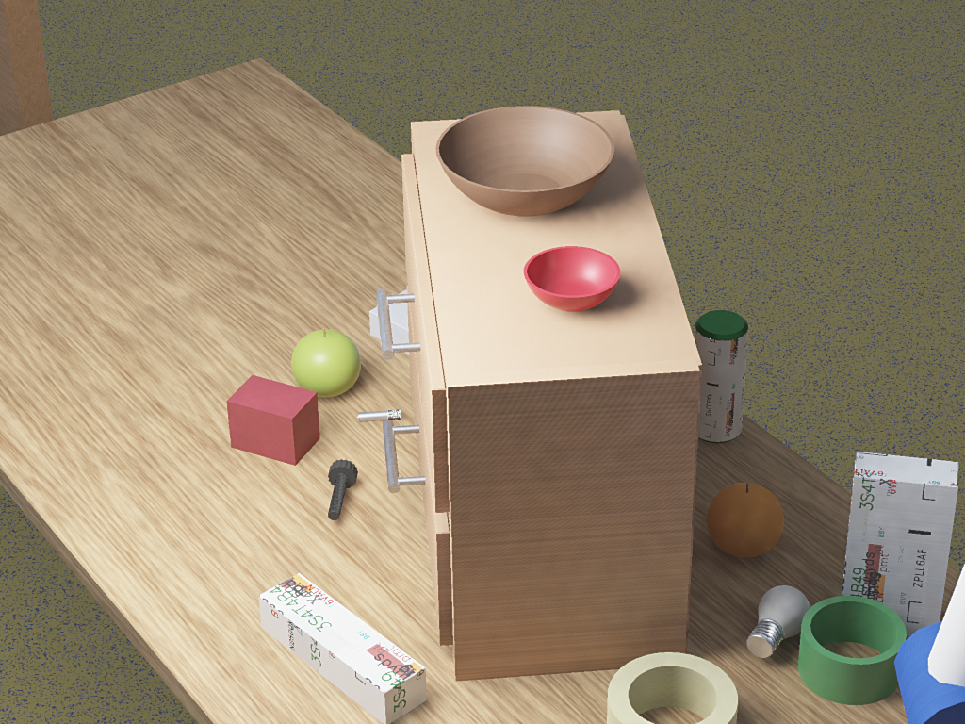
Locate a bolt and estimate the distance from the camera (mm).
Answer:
(341, 481), 2165 mm

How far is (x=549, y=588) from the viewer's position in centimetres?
190.1

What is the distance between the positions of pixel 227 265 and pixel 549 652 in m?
0.789

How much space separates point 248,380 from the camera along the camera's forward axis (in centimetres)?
224.4

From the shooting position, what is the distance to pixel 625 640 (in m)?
1.943

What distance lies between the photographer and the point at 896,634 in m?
1.930

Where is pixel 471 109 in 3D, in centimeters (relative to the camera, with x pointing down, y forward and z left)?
(-55.8, 483.6, 2.4)

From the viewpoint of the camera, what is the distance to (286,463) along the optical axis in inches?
87.52

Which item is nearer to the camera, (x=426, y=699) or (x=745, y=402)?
(x=426, y=699)

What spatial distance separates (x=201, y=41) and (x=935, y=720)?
3.722 meters

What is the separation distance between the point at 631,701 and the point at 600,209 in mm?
448

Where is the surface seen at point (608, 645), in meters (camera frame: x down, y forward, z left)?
(0.252, 1.944, -0.112)

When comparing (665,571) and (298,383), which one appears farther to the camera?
(298,383)

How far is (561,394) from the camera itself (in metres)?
1.786

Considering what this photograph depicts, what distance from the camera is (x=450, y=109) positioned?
15.871ft

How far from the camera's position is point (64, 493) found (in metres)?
2.187

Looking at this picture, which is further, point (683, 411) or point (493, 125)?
point (493, 125)

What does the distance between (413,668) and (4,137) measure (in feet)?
3.922
